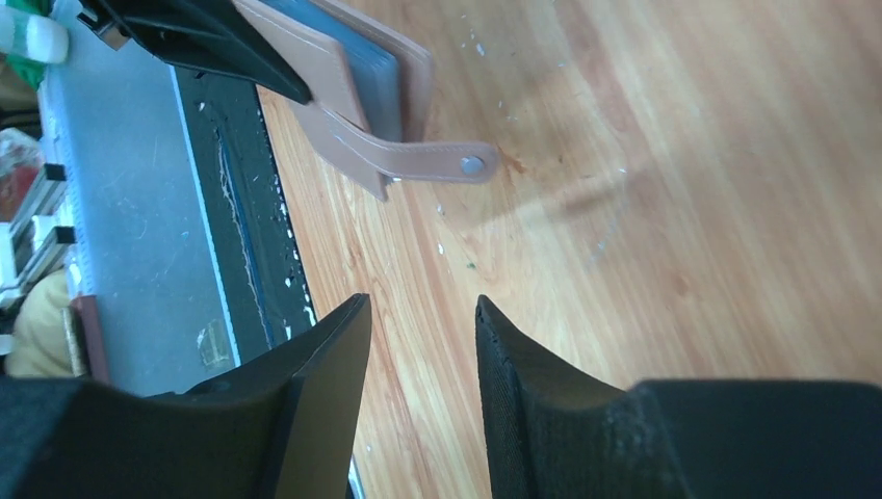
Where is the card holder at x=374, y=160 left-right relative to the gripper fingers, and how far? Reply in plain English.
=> The side-to-side move that centers the gripper on the card holder at x=374, y=160 is 0.8in left.
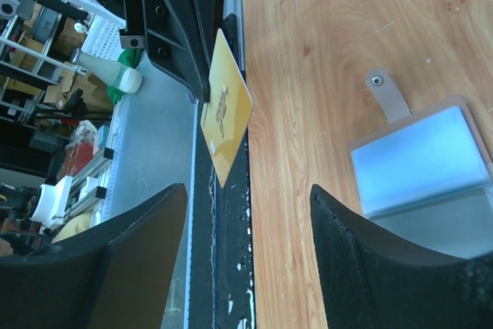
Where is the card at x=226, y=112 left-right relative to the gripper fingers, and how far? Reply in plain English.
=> The side-to-side move that centers the gripper on the card at x=226, y=112 is 0.5in left.
